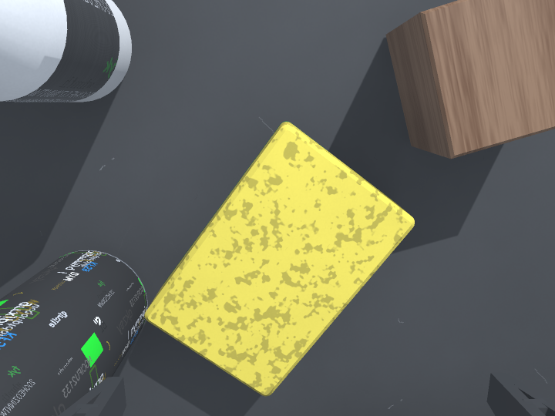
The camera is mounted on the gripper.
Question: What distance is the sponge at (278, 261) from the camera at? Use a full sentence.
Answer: The distance from the camera to the sponge at (278, 261) comes out to 17.4 centimetres.

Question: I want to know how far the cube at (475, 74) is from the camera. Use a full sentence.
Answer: Measured from the camera, the cube at (475, 74) is 14.4 centimetres away.

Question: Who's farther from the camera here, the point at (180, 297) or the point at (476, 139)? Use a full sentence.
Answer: Comparing the point at (476, 139) and the point at (180, 297), the more distant object is the point at (180, 297).

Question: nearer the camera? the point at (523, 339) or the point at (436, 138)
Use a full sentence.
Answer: The point at (523, 339) and the point at (436, 138) differ in depth, and the closer of them is the point at (436, 138).

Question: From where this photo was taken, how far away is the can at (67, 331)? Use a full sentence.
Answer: The z-distance from the camera to the can at (67, 331) is 14.8 centimetres.

